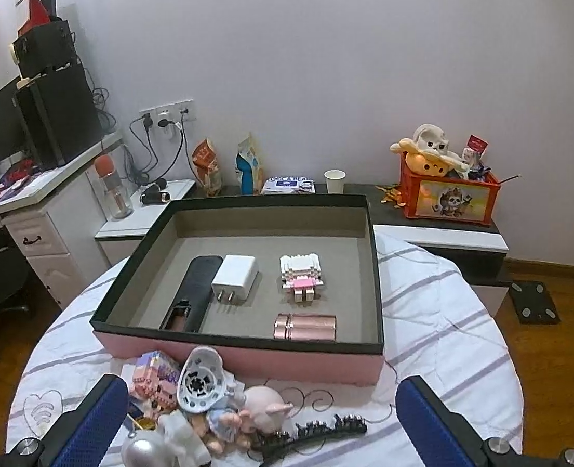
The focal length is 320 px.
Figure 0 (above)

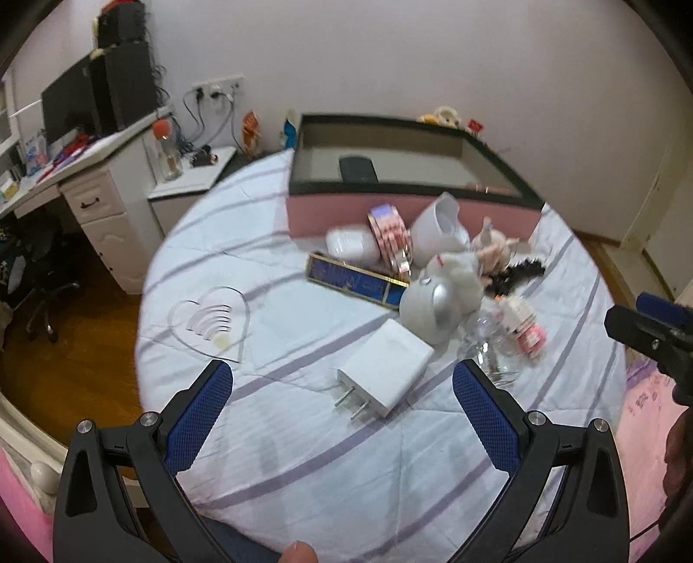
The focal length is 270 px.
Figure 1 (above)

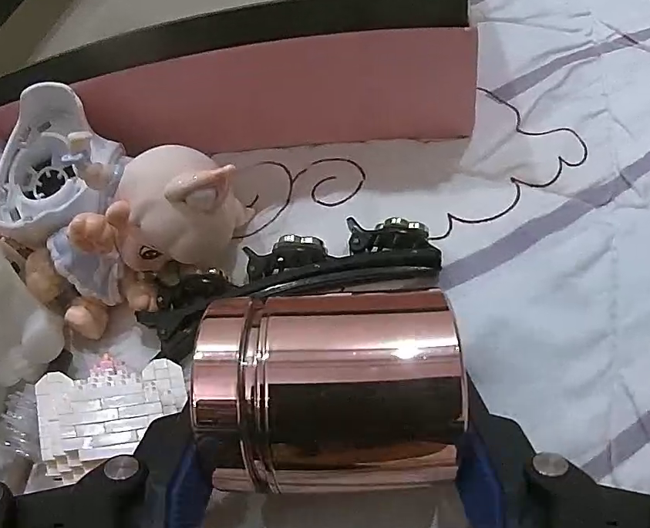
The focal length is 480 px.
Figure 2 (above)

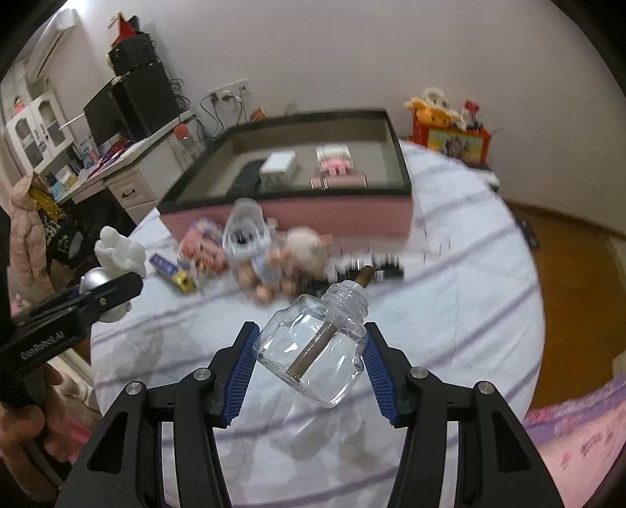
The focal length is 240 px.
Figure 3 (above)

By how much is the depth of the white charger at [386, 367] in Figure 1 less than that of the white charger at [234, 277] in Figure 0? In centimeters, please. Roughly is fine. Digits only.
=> 20
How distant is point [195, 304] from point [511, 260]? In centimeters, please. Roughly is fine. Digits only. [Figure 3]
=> 31
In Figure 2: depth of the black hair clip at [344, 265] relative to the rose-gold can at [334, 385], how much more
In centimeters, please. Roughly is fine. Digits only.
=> 5
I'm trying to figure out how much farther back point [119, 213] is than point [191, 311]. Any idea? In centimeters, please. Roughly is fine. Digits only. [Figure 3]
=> 120
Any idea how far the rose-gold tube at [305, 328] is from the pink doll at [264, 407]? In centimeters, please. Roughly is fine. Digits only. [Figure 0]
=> 7
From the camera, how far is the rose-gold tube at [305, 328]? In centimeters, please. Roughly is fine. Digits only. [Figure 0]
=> 26
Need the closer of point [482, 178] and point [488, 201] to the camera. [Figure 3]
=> point [488, 201]
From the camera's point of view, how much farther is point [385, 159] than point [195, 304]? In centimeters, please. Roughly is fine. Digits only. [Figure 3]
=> 9
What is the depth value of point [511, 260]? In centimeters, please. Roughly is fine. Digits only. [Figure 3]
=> 17
